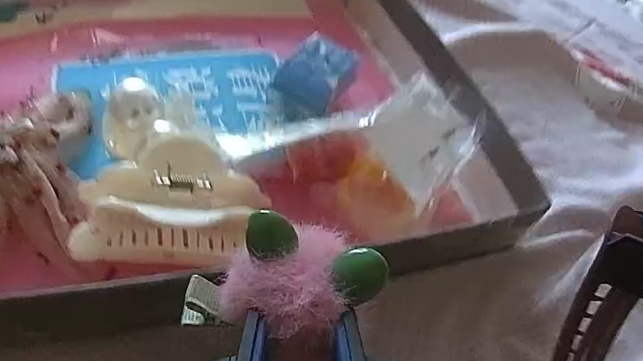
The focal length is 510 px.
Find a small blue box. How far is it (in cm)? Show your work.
Position in the image: (318, 71)
Edge pixels: (283, 59), (336, 100)
Span in pixels = √((336 - 283)² + (100 - 59)²) = 67 px
Physical span ≈ 3.3 cm
Distance from the camera = focal length × physical span / span in pixels = 510 × 3.3 / 67 = 25.1 cm
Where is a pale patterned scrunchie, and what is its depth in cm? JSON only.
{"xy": [11, 166], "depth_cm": 16.1}
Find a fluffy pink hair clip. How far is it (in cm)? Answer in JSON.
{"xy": [289, 285], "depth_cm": 11.6}
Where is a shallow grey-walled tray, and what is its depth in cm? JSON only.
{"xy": [167, 300], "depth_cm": 14.7}
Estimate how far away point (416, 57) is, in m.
0.284
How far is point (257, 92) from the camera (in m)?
0.253
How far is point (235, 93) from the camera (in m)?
0.248
